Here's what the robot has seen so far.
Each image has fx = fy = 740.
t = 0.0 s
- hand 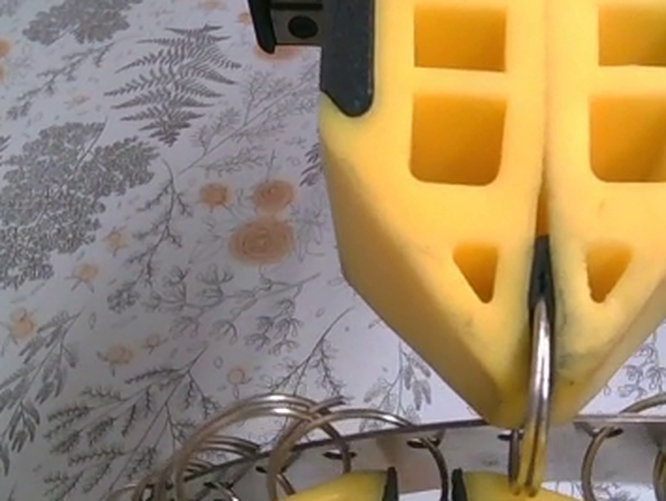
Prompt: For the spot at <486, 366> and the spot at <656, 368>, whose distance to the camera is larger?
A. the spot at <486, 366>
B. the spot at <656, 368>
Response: B.

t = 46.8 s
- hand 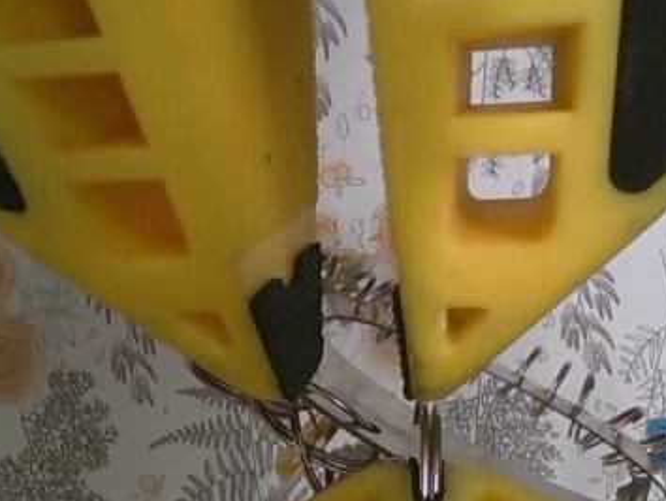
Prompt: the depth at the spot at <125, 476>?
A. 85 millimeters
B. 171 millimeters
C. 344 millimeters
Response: C.

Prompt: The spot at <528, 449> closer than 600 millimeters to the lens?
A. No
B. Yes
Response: B.

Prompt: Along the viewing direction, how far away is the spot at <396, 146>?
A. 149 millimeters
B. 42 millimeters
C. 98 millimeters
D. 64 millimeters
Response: D.

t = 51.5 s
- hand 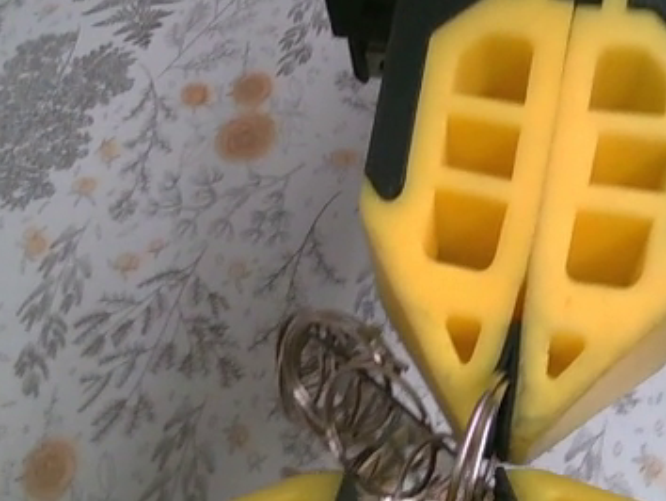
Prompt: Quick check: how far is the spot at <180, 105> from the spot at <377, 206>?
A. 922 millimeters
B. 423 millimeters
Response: B.

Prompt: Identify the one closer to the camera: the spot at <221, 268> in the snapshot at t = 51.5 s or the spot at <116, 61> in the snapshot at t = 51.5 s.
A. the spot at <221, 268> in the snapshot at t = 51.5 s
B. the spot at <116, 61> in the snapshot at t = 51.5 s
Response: A.

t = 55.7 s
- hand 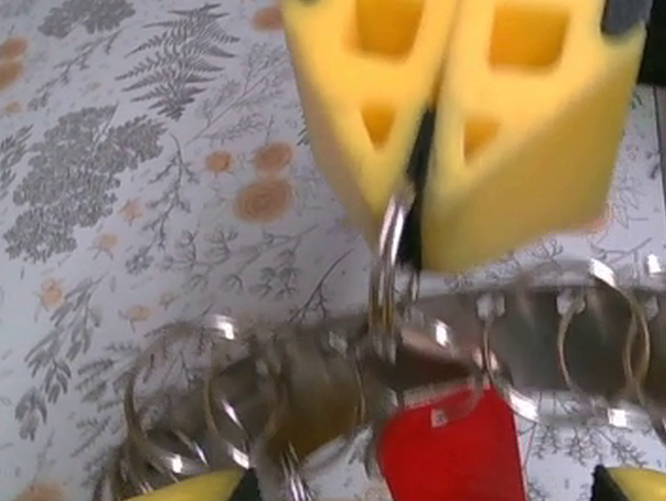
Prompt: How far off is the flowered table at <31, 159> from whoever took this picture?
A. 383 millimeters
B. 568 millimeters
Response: B.

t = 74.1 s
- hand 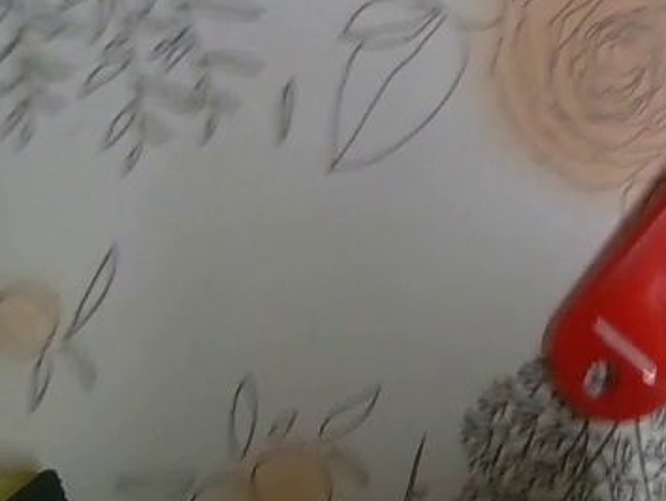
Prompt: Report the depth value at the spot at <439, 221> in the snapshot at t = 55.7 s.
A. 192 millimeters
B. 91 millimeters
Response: B.

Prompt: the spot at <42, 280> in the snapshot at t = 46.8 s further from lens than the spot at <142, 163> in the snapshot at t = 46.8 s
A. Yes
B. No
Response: A.

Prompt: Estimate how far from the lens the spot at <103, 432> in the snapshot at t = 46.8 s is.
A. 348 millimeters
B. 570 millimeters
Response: A.

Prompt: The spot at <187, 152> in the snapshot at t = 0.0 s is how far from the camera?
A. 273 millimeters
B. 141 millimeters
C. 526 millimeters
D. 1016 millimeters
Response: C.

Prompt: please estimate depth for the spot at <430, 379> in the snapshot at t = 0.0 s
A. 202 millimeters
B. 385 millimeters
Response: B.

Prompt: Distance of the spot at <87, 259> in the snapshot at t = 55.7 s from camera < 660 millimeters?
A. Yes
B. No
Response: A.

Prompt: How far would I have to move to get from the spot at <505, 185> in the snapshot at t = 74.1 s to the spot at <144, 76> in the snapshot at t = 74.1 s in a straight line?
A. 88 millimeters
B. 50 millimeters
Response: B.

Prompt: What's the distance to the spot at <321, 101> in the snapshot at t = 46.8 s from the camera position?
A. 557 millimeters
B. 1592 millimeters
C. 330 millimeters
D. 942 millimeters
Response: C.

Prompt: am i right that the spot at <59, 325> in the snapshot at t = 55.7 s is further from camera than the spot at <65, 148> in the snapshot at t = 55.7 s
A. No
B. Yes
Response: A.

